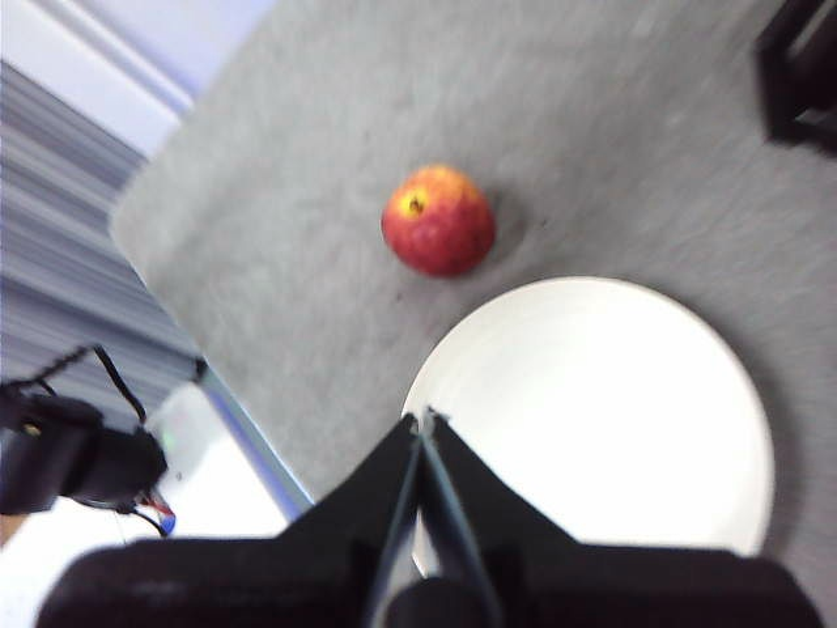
left or right for the plate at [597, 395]
right
Along the approach axis only, how far from the fingertips to the plate (inches)?
7.3 inches
whats the distance to the apple from the gripper fingers
(Unit: inches)
10.2 inches
